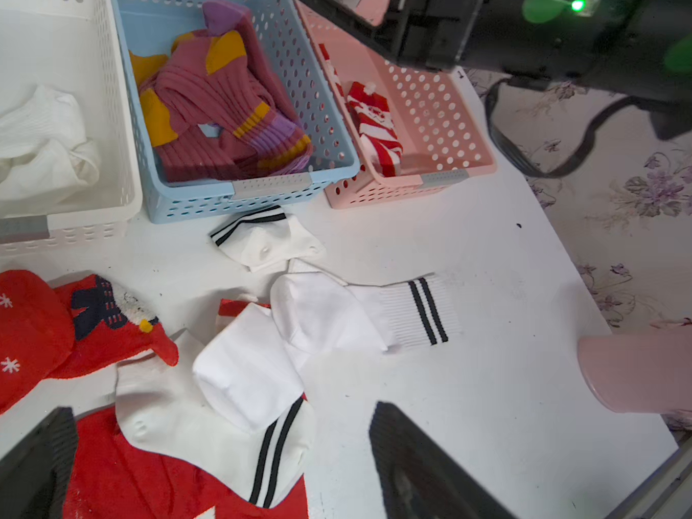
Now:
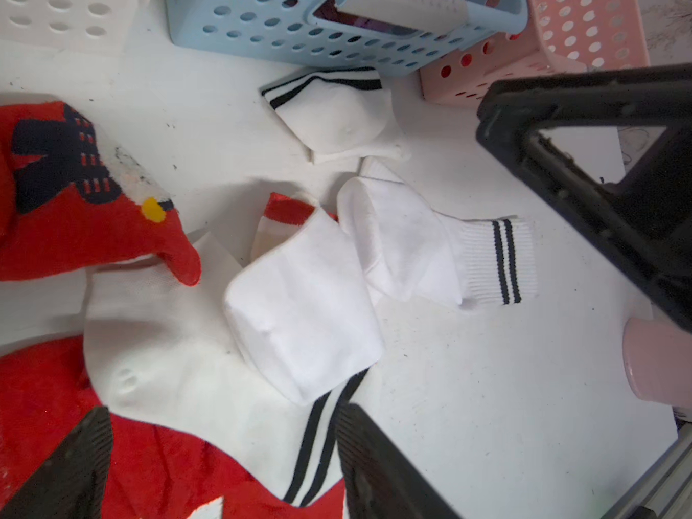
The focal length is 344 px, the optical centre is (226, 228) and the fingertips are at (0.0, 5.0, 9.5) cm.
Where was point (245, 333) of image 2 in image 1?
[207, 391]
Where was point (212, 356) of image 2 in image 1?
[193, 409]
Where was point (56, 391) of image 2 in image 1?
[102, 440]
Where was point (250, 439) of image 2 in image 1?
[223, 462]
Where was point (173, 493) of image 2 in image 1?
[175, 500]
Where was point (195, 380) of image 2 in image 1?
[183, 424]
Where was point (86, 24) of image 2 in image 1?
[103, 235]
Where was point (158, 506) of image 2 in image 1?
[167, 510]
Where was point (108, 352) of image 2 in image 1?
[129, 412]
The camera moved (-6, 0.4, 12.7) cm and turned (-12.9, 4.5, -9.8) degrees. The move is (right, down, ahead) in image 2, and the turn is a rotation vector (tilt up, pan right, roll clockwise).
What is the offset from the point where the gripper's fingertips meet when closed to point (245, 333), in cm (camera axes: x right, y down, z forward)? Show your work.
In image 1: (207, 391)
Lens distortion: small
Without the rotation = (207, 391) rotated by (12.9, -4.5, 9.8) degrees = (163, 298)
Disparity in x = 163 - 245 = -82 px
Pixels from centre = 163 - 226 = -63 px
Depth = (focal length · move right - pixels from centre · move ahead) / disparity = (344 · (-6) - (-63) · 12.7) / (-82) = (-2064 - (-800.1)) / (-82) = -1263.9 / (-82) = 15.4 cm
Right of the camera ≈ 0.9 cm
Down from the camera ≈ 4.4 cm
Offset = (right, down, depth) - fingertips = (0.9, 4.4, 15.4) - (0.0, 5.0, 9.5) = (0.9, -0.6, 5.9) cm
Between the fingers? no
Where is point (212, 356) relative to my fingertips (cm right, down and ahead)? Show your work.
In image 1: (193, 409)
Lens distortion: small
Without the rotation = (193, 409) rotated by (12.9, -4.5, 9.8) degrees = (147, 312)
Disparity in x = 147 - 212 = -65 px
Pixels from centre = 147 - 226 = -79 px
Depth = (focal length · move right - pixels from centre · move ahead) / disparity = (344 · (-6) - (-79) · 12.7) / (-65) = (-2064 - (-1003.3)) / (-65) = -1060.7 / (-65) = 16.3 cm
Right of the camera ≈ -0.6 cm
Down from the camera ≈ 5.7 cm
Offset = (right, down, depth) - fingertips = (-0.6, 5.7, 16.3) - (0.0, 5.0, 9.5) = (-0.6, 0.7, 6.8) cm
Between the fingers? no
